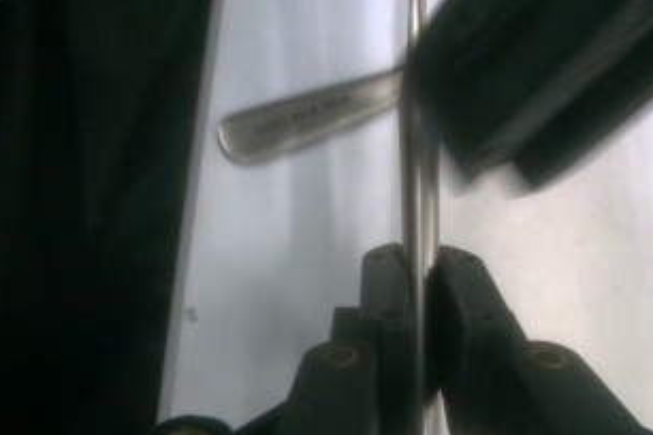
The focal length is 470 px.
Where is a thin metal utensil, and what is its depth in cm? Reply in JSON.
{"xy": [282, 126], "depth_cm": 12.0}
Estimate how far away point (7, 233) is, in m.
0.124
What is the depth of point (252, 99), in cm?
12.0
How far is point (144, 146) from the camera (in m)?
0.108
